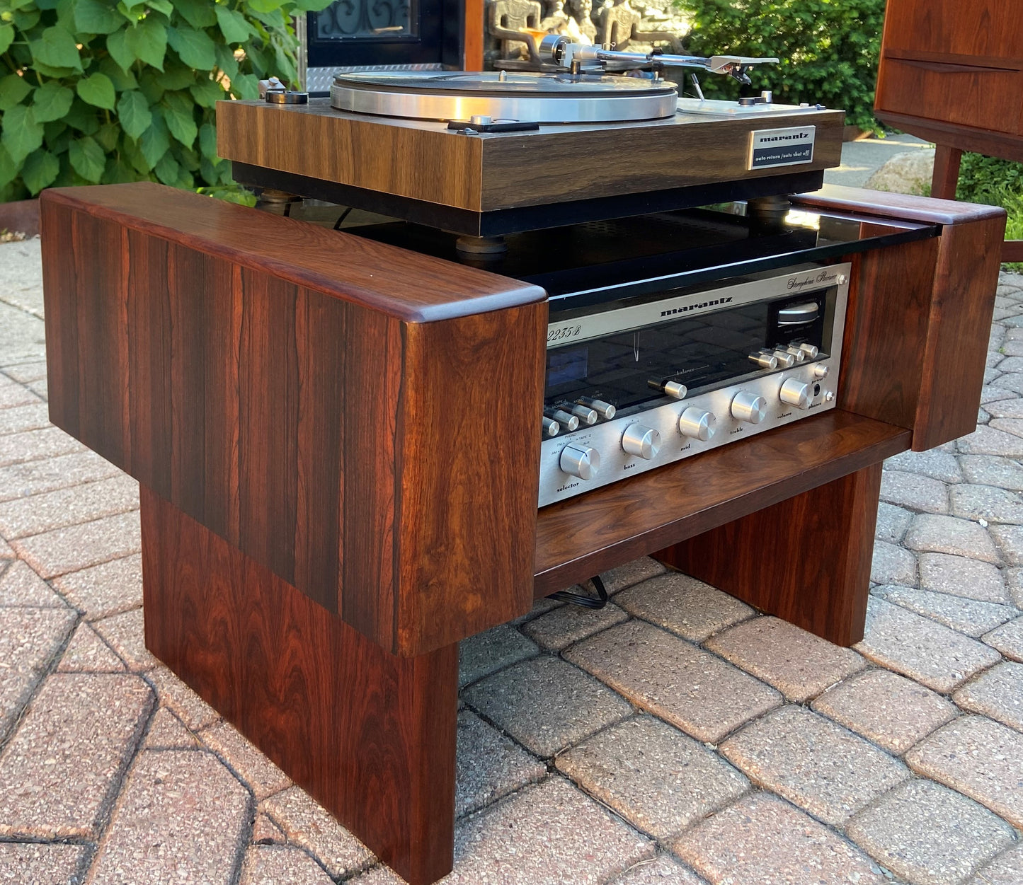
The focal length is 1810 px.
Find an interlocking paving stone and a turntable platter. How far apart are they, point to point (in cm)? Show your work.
Interlocking paving stone: at (675, 680), depth ≈ 179.0 cm
Turntable platter: at (505, 95), depth ≈ 145.9 cm
Offset across the image ≈ 54.3 cm
Depth offset = 179.0 − 145.9 = 33.1 cm
Distance = √(offset across the image² + depth offset²) = √(54.3² + 33.1²) = 63.6 cm
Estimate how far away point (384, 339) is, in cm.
127.2
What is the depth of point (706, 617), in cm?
193.0
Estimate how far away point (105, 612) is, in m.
1.89
